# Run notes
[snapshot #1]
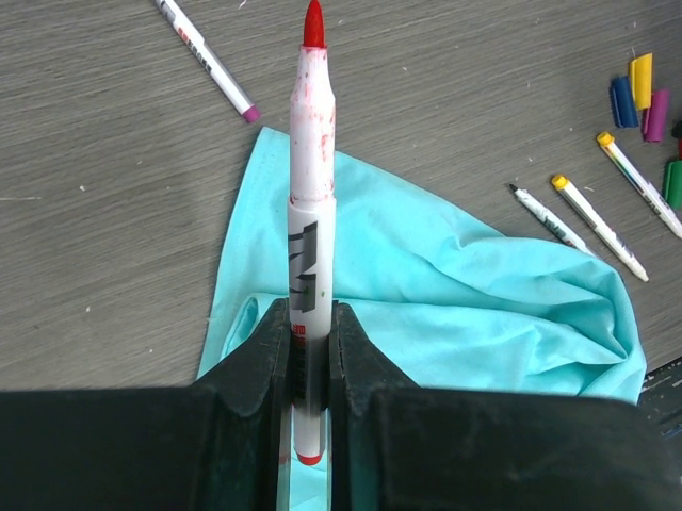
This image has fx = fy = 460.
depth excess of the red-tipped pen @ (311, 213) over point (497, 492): 0.059 m.
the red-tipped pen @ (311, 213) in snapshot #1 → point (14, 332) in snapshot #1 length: 0.256 m.
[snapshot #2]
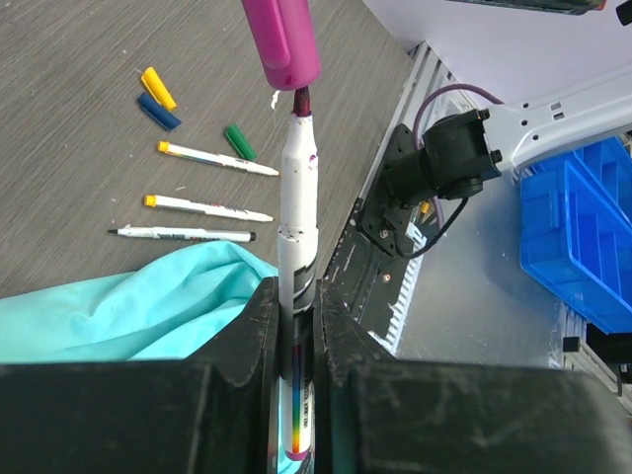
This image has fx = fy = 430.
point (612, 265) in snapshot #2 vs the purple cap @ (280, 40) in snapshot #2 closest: The purple cap @ (280, 40) in snapshot #2.
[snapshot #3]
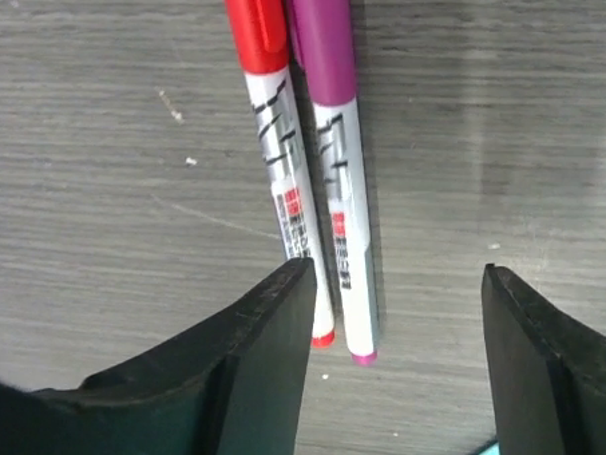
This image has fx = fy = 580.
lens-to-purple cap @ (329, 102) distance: 0.129 m.
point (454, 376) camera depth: 0.202 m.
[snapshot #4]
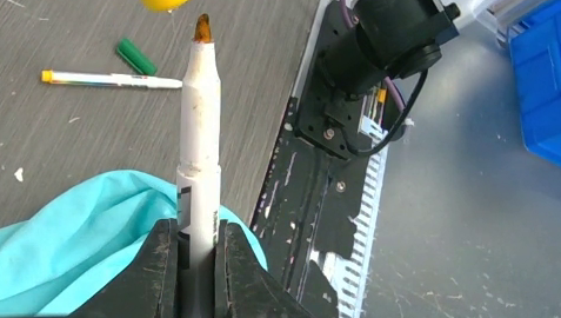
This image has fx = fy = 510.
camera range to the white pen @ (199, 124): 0.104 m.
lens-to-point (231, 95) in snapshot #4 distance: 0.493 m.
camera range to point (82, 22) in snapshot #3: 0.145 m.
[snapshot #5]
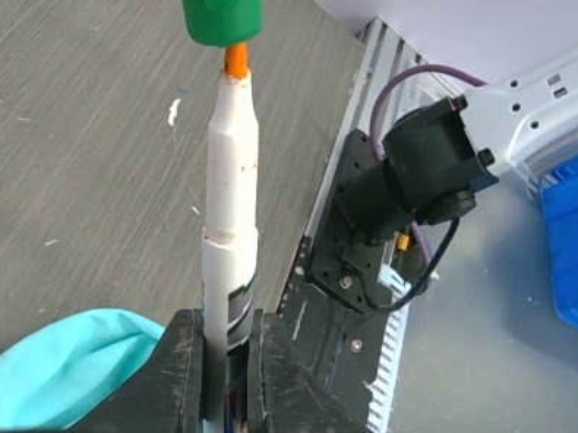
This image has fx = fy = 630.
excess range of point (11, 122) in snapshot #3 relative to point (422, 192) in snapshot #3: 0.024 m.
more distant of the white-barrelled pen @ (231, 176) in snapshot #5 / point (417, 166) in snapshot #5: Point (417, 166) in snapshot #5.
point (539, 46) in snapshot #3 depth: 0.115 m.
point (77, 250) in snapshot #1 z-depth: 0.264 m.
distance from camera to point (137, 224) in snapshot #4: 0.367 m.
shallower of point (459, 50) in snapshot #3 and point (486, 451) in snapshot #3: Point (459, 50) in snapshot #3.
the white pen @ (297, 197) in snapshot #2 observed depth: 0.093 m.
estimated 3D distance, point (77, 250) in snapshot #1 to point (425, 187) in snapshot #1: 0.233 m.
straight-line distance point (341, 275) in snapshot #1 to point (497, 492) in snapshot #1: 0.274 m.
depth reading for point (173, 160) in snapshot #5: 0.507 m.
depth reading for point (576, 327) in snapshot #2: 0.822 m.
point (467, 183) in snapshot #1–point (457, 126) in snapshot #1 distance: 0.042 m.
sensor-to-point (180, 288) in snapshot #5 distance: 0.457 m.
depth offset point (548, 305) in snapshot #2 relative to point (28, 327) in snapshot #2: 0.505 m.
